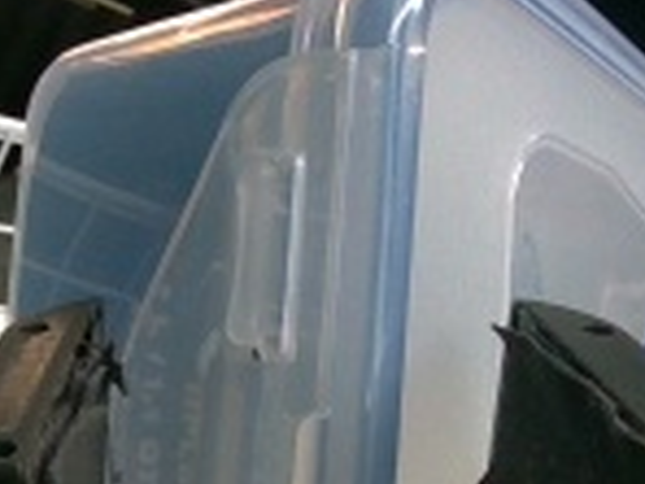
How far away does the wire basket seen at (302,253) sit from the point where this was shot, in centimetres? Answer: I don't see any wire basket in this image.
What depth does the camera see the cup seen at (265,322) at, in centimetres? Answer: I'd need a view that shows the cup, and this one doesn't.
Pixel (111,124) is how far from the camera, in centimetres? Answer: 12.8 centimeters
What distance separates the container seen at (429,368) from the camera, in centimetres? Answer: 10.5 centimeters
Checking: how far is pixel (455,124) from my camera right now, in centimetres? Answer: 11.0 centimeters
